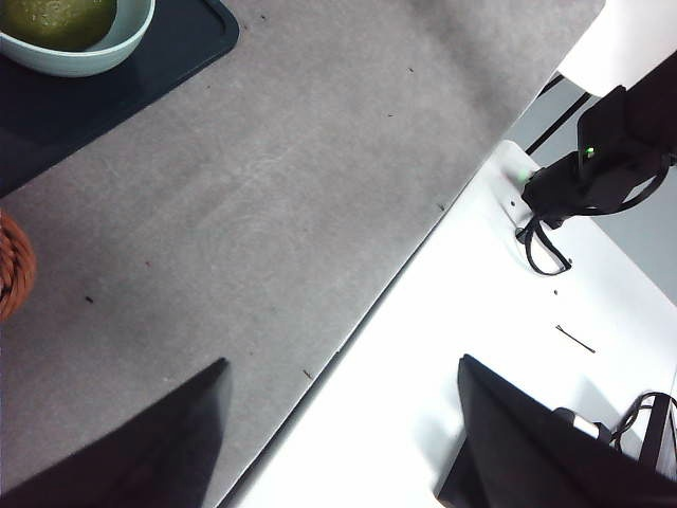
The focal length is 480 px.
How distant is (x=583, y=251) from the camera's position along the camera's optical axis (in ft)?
1.809

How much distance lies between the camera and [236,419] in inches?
13.11

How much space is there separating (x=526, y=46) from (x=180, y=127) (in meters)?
0.488

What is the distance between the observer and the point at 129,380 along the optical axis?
312 millimetres

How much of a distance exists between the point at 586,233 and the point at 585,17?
395 millimetres

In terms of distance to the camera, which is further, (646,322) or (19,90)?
(646,322)

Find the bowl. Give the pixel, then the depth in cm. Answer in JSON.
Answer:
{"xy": [76, 64], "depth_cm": 32.3}

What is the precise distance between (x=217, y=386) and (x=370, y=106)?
0.419 meters

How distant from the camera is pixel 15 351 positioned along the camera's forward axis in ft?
0.952

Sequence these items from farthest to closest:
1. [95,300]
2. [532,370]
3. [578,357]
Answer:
[578,357]
[532,370]
[95,300]

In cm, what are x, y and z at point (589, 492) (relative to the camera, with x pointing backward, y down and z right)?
(-6.7, 3.3, 3.4)

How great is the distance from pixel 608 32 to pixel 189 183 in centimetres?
112.8

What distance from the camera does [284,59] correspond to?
0.453 m

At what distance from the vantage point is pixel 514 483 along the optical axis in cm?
9.0

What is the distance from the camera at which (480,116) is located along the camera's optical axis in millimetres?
554

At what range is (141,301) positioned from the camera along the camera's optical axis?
0.330m

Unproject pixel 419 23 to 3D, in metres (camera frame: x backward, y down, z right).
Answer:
(-0.560, -0.268, 0.085)

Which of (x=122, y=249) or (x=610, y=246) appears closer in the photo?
(x=122, y=249)
